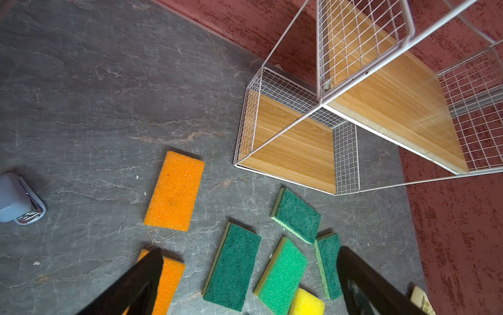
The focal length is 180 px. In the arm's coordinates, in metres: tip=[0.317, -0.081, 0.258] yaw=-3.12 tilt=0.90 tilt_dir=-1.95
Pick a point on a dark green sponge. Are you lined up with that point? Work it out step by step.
Dark green sponge: at (294, 214)
Going straight down, the gripper lands at: (183, 235)
Gap right in the image ≈ 0.227 m
Gap up in the image ≈ 0.034 m
Image right, in the arm's axes = (cos(yaw), sin(yaw)) = (cos(-3.12), sin(-3.12)) = (-1.000, -0.022)
Image up, in the arm's axes = (-sin(yaw), cos(yaw)) = (0.022, -1.000)
Move = gap right * image right + gap up * image up = 0.227 * (-1.000, -0.022) + 0.034 * (0.022, -1.000) = (-0.226, -0.039) m
Goal = tip + move = (0.317, -0.081) + (-0.226, -0.039) = (0.091, -0.120) m
Distance to move = sqrt((-0.226)^2 + (-0.039)^2) = 0.229 m
Lined up (within 0.02 m)? 0.229 >= 0.02, so no
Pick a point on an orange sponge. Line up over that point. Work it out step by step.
Orange sponge: at (177, 187)
Going straight down, the gripper lands at: (183, 235)
Gap right in the image ≈ -0.021 m
Gap up in the image ≈ 0.071 m
Image right, in the arm's axes = (cos(yaw), sin(yaw)) = (cos(-3.12), sin(-3.12)) = (-1.000, -0.022)
Image up, in the arm's axes = (-sin(yaw), cos(yaw)) = (0.022, -1.000)
Move = gap right * image right + gap up * image up = -0.021 * (-1.000, -0.022) + 0.071 * (0.022, -1.000) = (0.023, -0.071) m
Goal = tip + move = (0.317, -0.081) + (0.023, -0.071) = (0.340, -0.152) m
Distance to move = sqrt(0.023^2 + (-0.071)^2) = 0.075 m
Already lined up (within 0.02 m)? 0.075 >= 0.02, so no
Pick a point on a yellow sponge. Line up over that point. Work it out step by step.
Yellow sponge: at (306, 304)
Going straight down, the gripper lands at: (183, 235)
Gap right in the image ≈ 0.244 m
Gap up in the image ≈ -0.124 m
Image right, in the arm's axes = (cos(yaw), sin(yaw)) = (cos(-3.12), sin(-3.12)) = (-1.000, -0.022)
Image up, in the arm's axes = (-sin(yaw), cos(yaw)) = (0.022, -1.000)
Move = gap right * image right + gap up * image up = 0.244 * (-1.000, -0.022) + (-0.124) * (0.022, -1.000) = (-0.247, 0.119) m
Goal = tip + move = (0.317, -0.081) + (-0.247, 0.119) = (0.070, 0.038) m
Distance to move = sqrt((-0.247)^2 + 0.119^2) = 0.274 m
Already lined up (within 0.02 m)? 0.274 >= 0.02, so no
